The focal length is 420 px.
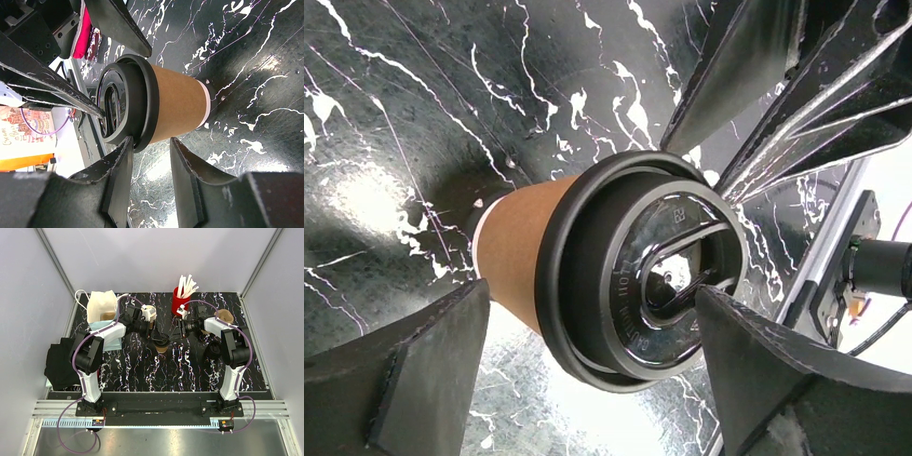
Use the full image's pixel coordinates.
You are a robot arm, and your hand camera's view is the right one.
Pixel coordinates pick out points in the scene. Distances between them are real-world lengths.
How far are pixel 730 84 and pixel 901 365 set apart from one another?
30.86 inches

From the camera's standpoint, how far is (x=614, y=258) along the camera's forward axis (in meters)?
0.128

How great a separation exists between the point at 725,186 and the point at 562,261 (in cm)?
6.9

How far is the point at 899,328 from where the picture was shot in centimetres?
70.1

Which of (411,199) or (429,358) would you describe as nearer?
(429,358)

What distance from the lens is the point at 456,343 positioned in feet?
0.366

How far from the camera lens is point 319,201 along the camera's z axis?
0.535ft

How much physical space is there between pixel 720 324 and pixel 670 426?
0.234 meters

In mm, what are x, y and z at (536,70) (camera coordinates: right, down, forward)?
(-38, -83, 223)

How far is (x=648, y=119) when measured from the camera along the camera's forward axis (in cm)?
28.0

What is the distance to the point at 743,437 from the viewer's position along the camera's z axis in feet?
0.334

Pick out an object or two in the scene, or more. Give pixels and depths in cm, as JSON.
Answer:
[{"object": "lid", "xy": [647, 268], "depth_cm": 14.0}]

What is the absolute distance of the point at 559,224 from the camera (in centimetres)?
12.9

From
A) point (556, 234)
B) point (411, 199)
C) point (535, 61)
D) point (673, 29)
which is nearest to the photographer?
point (556, 234)

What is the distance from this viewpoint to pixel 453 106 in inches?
7.70

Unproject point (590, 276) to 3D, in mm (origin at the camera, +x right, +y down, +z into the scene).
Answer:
(-5, 15, 127)

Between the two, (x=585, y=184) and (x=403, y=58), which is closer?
(x=585, y=184)

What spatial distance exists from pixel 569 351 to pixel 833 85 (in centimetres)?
11.7
